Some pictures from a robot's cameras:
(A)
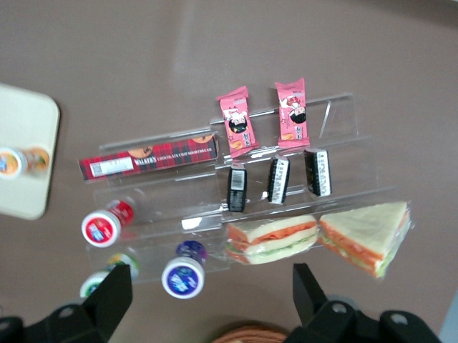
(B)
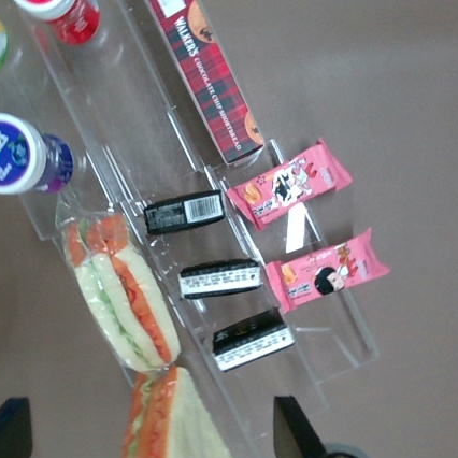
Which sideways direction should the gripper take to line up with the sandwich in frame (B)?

left

